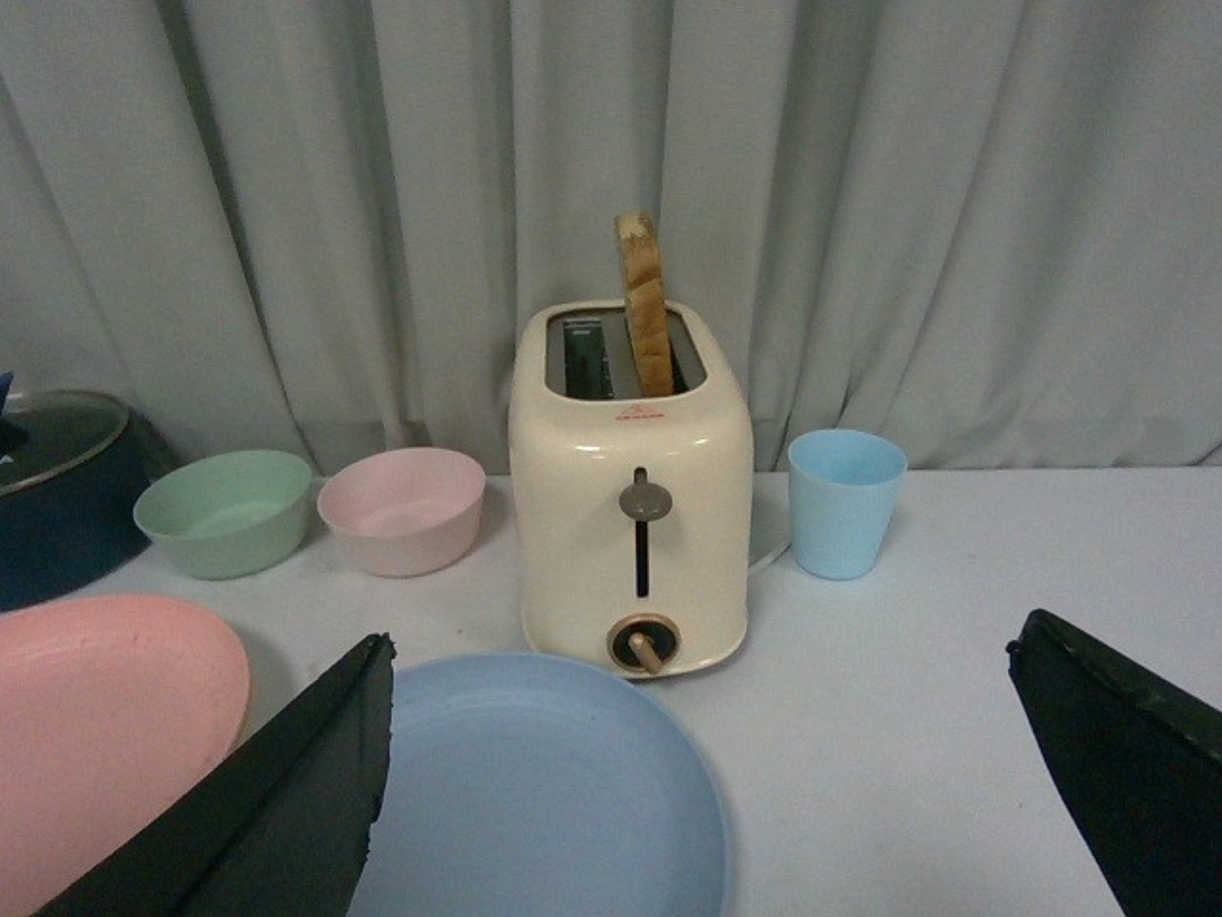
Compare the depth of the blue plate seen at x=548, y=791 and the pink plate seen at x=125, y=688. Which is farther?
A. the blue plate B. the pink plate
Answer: B
